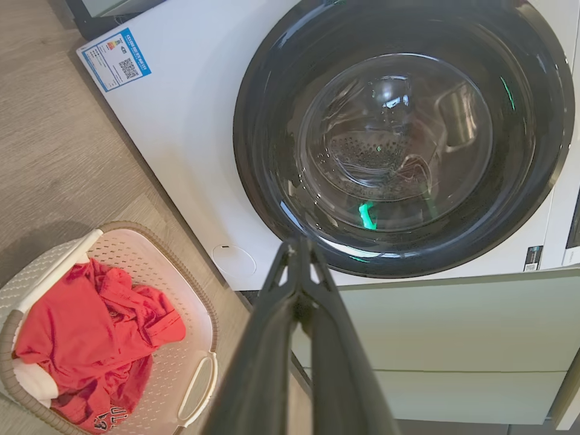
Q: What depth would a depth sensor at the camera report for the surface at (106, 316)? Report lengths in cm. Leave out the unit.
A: 43.9
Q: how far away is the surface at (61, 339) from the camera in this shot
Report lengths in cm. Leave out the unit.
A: 38.4
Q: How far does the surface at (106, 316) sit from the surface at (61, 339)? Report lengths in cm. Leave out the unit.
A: 6.1
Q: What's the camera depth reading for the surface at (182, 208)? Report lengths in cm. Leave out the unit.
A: 65.0
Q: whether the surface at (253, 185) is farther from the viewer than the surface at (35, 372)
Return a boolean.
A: true
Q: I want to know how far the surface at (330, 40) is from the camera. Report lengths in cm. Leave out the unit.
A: 35.9
